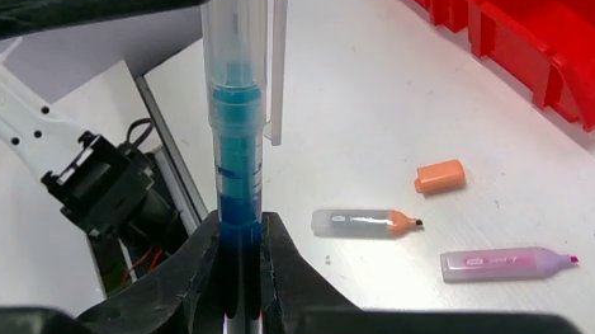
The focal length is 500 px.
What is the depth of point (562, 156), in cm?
44.4
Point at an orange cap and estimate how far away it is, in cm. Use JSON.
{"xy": [439, 177], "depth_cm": 45.8}
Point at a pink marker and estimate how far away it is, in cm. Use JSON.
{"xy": [533, 262], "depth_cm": 39.6}
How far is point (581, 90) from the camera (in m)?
0.412
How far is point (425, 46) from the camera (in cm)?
56.3
